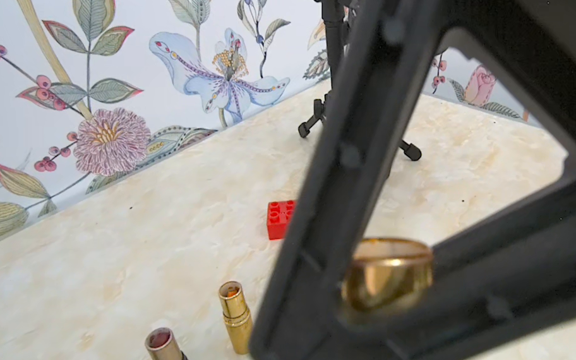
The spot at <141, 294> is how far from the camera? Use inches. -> 16.4in
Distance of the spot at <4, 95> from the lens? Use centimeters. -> 50.8cm
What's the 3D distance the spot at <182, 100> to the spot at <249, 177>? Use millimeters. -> 166mm
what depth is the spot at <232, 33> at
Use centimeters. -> 65.6cm
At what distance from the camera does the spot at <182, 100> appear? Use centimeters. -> 64.0cm
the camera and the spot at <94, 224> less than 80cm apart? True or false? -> true
